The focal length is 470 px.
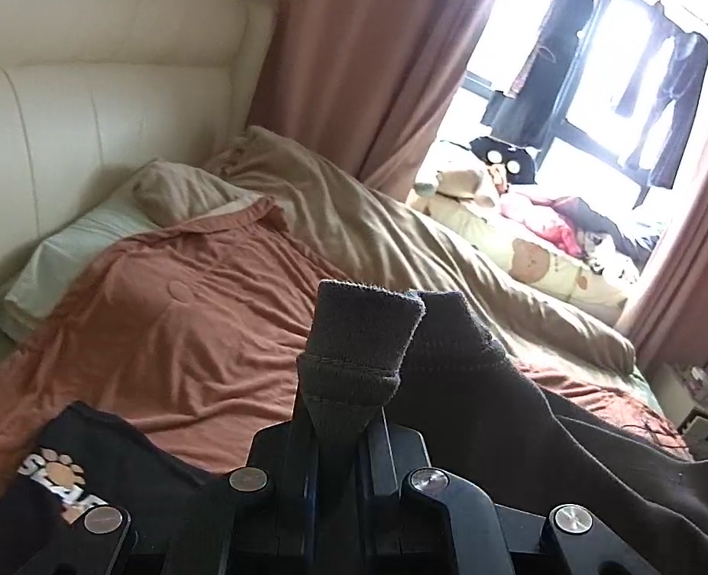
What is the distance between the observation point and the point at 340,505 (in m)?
0.105

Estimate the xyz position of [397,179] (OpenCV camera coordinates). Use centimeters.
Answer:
(15.5, -37.9, 162.3)

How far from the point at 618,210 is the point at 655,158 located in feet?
1.269

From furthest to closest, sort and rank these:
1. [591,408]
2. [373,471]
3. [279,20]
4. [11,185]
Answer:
[279,20] → [591,408] → [11,185] → [373,471]

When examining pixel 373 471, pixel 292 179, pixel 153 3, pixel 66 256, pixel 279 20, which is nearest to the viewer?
pixel 373 471

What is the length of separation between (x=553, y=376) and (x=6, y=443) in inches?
47.65

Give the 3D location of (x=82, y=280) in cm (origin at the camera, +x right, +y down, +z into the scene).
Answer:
(-41.3, -0.6, 63.4)

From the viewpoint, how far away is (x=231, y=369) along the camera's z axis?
75.2cm

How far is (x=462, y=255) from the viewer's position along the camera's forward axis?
4.673 ft

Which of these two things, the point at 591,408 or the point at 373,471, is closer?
the point at 373,471

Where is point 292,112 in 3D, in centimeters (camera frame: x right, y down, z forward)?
(-21.2, -61.3, 156.8)

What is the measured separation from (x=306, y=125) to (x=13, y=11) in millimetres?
1194

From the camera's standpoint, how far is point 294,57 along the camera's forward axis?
4.930ft

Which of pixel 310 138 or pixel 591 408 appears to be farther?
pixel 310 138

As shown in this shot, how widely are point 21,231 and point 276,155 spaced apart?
825mm

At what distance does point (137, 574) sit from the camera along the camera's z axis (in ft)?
0.207

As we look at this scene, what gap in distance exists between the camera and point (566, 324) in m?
1.417

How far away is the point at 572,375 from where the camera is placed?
49.62 inches

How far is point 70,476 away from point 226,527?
19.45 inches

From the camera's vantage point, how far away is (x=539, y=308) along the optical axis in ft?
4.693

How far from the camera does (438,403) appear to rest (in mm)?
142

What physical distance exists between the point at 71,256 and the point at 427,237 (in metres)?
1.007

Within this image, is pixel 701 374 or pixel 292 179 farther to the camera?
pixel 701 374
